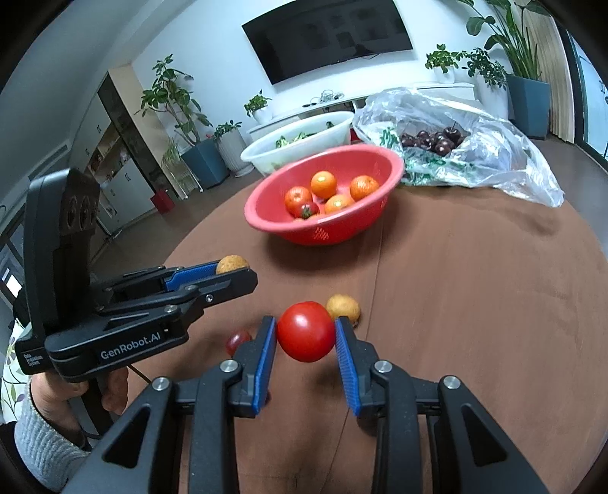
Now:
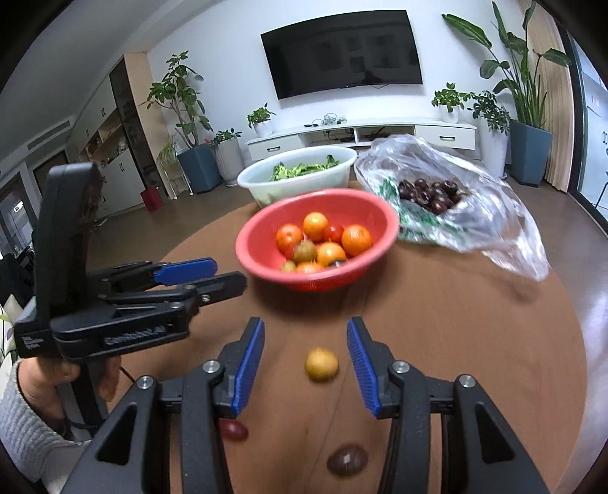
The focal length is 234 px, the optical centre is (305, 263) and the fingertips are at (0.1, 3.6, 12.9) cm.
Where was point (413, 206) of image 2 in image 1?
[416, 150]
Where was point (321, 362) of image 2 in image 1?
[341, 306]
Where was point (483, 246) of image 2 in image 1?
[493, 179]
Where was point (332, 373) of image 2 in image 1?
[354, 317]
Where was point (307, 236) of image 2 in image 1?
[316, 196]
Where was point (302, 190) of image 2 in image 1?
[305, 154]
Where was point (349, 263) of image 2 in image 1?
[356, 205]
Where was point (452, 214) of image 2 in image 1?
[457, 154]
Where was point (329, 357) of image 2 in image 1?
[348, 301]
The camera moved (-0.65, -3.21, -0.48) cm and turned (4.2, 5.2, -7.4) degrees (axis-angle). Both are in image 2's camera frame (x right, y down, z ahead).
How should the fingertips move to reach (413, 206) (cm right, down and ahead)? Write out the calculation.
In image 1: (416, 150)
Lens distortion: too large to triangulate
Depth ≈ 27.4 cm
Right of the camera ≈ 14.0 cm
Down from the camera ≈ -7.4 cm
From the fingertips = (right, down, depth) − fingertips = (14.0, -7.4, 27.4) − (0.1, 3.6, 12.9) = (13.9, -11.0, 14.5) cm
Between the fingers? no
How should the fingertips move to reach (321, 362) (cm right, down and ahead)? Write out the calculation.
In image 1: (341, 306)
Lens distortion: too large to triangulate
Depth ≈ 17.3 cm
Right of the camera ≈ 1.2 cm
Down from the camera ≈ 7.9 cm
From the fingertips = (right, down, depth) − fingertips = (1.2, 7.9, 17.3) − (0.1, 3.6, 12.9) = (1.1, 4.3, 4.4) cm
Between the fingers? no
